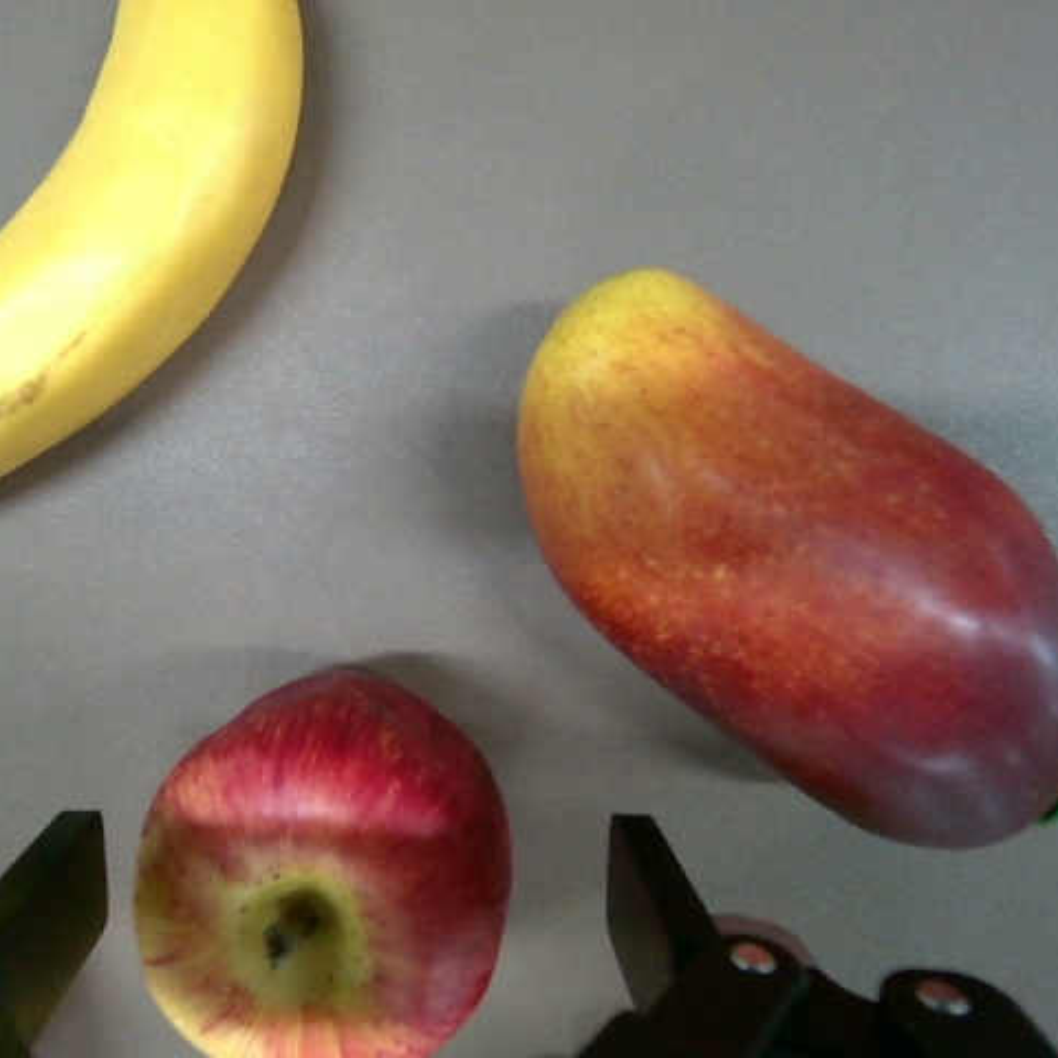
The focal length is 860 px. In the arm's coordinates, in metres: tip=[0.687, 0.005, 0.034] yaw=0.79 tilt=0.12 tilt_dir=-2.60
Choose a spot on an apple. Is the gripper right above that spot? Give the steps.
Apple: pixel (325, 869)
Where the gripper would land: (356, 861)
Offset right in the picture ≈ -0.001 m
Offset up in the picture ≈ 0.011 m
Picture right, in the arm's axes = (cos(yaw), sin(yaw)) = (cos(0.79), sin(0.79)) = (0.704, 0.710)
Picture up, in the arm's axes = (-sin(yaw), cos(yaw)) = (-0.710, 0.704)
Move = offset right × picture right + offset up × picture up = -0.001 × (0.704, 0.710) + 0.011 × (-0.710, 0.704) = (-0.009, 0.007) m
New position = tip + move = (0.687, 0.005) + (-0.009, 0.007) = (0.678, 0.012) m
Distance to move = √((-0.009)² + 0.007²) = 0.011 m
Lined up (within 0.02 m)? 0.011 < 0.02, so yes
